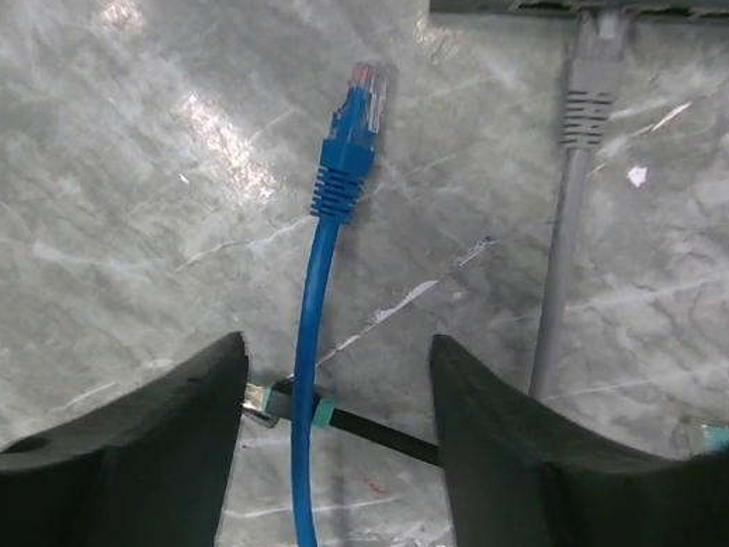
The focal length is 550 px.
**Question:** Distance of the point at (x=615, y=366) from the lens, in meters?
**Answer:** about 0.173 m

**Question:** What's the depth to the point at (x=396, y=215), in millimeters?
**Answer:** about 166 mm

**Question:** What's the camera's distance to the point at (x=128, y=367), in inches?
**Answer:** about 7.4 in

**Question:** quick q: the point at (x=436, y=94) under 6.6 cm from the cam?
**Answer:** no

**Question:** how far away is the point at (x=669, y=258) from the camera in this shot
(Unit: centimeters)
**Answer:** about 16.2 cm

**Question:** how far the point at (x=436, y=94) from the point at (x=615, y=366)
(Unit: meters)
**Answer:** about 0.100 m

